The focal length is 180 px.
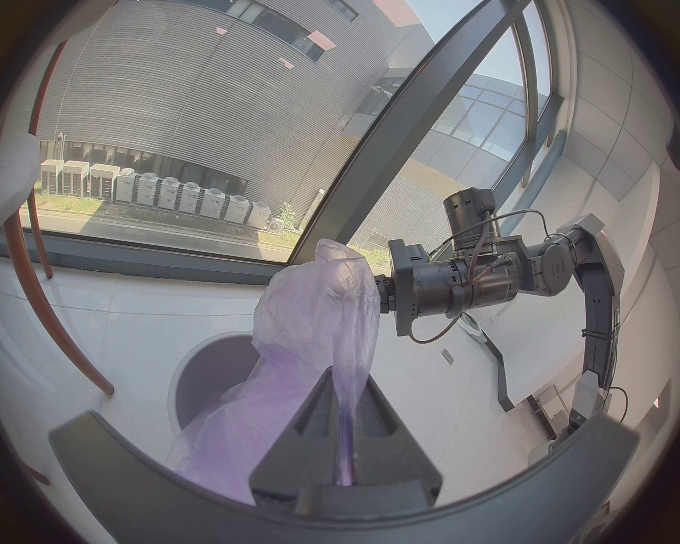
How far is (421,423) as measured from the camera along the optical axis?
0.562 metres

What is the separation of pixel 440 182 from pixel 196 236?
1.218 metres

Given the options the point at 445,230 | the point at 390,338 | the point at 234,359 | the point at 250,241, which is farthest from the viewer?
the point at 445,230

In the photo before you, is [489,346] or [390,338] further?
[489,346]

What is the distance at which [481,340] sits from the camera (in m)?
1.782

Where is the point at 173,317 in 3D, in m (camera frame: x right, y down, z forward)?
(-0.451, 0.124, 0.382)

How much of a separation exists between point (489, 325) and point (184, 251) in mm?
3035

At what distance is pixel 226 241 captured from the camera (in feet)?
1.942

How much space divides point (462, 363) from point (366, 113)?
163.7cm

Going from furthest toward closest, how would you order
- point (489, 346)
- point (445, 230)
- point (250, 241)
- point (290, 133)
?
point (489, 346)
point (445, 230)
point (250, 241)
point (290, 133)

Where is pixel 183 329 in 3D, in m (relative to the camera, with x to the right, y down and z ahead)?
(-0.413, 0.153, 0.383)

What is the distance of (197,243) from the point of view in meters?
0.531

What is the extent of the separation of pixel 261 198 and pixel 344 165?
30.9 cm

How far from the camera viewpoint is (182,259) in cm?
47.7

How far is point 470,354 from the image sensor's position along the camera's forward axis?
4.485 feet

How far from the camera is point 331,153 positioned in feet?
1.857

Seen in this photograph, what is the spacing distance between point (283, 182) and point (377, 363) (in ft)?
2.565

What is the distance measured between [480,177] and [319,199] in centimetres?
138.5

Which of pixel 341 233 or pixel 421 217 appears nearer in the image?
pixel 341 233

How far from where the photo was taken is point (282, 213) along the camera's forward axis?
64.1 cm

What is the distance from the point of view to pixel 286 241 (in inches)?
28.53

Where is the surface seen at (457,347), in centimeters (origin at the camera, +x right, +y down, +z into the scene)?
(97.7, 63.5, 130.7)

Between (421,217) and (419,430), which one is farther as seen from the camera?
(421,217)
